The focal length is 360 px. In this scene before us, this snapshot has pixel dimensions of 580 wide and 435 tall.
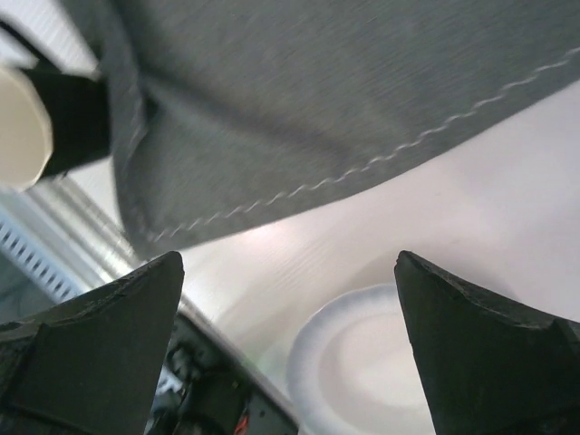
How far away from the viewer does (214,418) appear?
0.33 meters

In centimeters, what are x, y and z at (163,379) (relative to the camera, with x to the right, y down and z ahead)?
(-15.6, 19.6, 42.4)

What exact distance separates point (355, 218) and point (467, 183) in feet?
0.32

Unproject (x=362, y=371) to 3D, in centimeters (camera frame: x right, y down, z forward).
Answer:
(7.1, 15.8, 36.1)

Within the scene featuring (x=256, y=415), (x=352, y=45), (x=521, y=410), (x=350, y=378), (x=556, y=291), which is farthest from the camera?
(x=256, y=415)

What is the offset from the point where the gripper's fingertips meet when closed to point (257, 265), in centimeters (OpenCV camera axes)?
(-3.3, 3.2, 20.5)

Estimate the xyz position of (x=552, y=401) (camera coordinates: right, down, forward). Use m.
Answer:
(0.046, 0.033, 0.063)

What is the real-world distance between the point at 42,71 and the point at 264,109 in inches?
6.25

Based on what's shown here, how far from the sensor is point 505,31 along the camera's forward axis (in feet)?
0.84

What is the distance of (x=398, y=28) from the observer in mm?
267

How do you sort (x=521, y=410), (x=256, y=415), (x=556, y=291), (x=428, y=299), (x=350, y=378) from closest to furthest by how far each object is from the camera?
(x=521, y=410)
(x=428, y=299)
(x=556, y=291)
(x=350, y=378)
(x=256, y=415)

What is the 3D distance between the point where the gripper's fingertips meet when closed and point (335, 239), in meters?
0.19

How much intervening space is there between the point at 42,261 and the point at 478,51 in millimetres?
477

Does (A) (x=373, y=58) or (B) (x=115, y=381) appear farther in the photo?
(A) (x=373, y=58)

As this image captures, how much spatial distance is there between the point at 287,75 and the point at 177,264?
0.677ft

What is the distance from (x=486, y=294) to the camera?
0.10 metres

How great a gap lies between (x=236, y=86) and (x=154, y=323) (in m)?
0.23

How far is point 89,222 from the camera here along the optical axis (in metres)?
0.37

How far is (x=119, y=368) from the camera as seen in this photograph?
3.63 inches

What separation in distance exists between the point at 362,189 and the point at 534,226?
14.7 cm

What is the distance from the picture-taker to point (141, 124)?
1.054 ft

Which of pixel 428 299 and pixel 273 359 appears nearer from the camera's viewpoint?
pixel 428 299

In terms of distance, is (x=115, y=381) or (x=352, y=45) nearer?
(x=115, y=381)

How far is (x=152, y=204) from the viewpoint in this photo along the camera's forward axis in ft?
1.15

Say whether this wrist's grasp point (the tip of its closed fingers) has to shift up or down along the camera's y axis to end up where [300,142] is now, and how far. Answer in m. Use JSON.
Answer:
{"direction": "up", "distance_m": 0.081}

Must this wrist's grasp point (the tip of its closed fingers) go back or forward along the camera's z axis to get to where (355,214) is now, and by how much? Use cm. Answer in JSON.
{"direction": "forward", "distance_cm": 17.0}

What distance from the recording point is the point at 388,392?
1.196 feet
